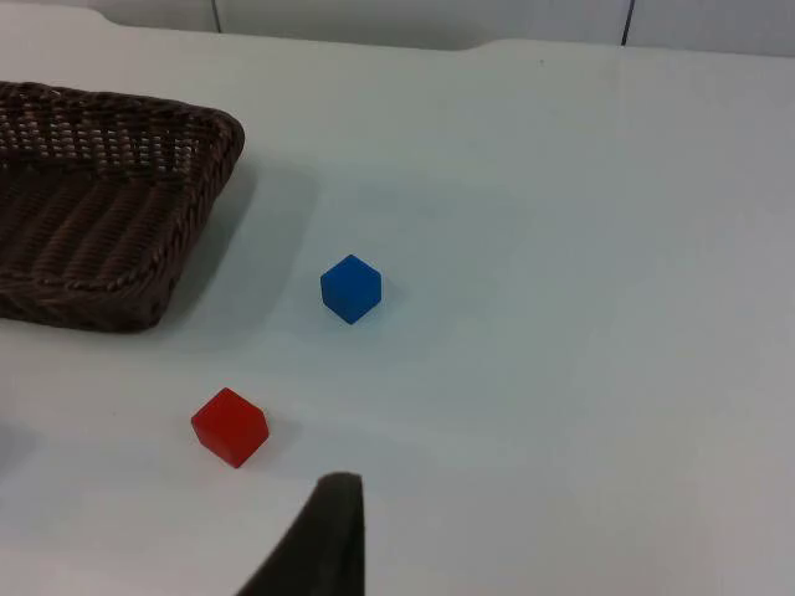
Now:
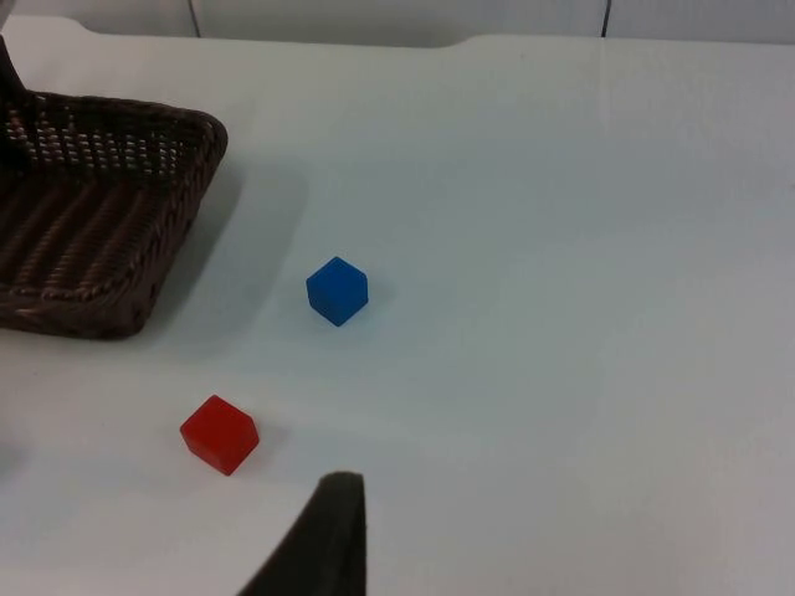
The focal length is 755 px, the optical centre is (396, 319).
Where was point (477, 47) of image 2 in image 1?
[495, 51]
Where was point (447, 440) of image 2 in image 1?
[457, 440]
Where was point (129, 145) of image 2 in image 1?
[144, 142]
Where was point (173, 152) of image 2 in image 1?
[188, 149]
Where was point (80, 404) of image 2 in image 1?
[92, 394]
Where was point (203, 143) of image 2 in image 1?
[220, 140]
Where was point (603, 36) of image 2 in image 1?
[623, 45]
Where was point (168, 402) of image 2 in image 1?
[179, 395]
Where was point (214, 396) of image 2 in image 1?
[225, 389]
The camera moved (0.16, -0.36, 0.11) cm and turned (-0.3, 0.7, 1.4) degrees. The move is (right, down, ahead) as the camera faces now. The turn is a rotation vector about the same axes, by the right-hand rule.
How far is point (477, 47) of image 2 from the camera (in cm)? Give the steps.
Match in image 1: (495, 51)
Lens distortion: small
Corrected for the turn = (495, 51) rotated by (0.3, -0.7, -1.4) degrees = (479, 45)
Disparity in x = 479 - 477 = 2 px, too small to triangulate
Estimated depth ~ 72.6 cm
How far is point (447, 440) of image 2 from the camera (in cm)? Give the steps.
Match in image 1: (457, 440)
Lens distortion: small
Corrected for the turn = (457, 440) rotated by (0.3, -0.7, -1.4) degrees = (451, 434)
Disparity in y = 434 - 440 = -6 px, too small to triangulate
Estimated depth ~ 44.8 cm
